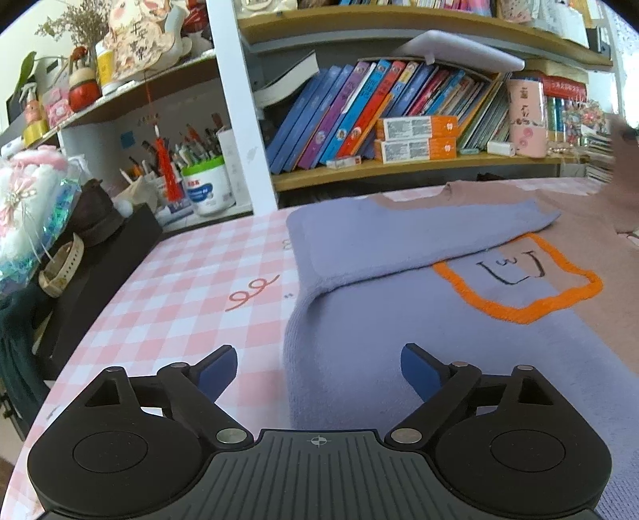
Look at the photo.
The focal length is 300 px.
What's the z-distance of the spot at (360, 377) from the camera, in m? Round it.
About 0.16 m from the camera.
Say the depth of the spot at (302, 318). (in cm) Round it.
Its depth is about 20 cm.
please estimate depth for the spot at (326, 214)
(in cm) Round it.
I'd estimate 36 cm.
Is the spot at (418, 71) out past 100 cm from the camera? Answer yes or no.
no
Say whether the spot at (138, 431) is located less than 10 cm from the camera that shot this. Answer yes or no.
yes
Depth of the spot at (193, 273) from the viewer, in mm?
Maybe 330 mm.
